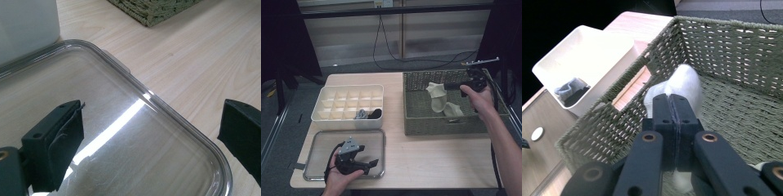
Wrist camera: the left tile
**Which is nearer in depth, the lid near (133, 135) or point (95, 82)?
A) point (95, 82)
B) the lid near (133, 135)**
B)

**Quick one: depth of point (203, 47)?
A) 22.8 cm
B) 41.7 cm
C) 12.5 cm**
A)

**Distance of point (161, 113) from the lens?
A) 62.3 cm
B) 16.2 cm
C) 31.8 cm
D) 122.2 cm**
B)

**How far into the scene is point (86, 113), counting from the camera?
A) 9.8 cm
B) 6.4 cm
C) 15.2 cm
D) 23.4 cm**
C)

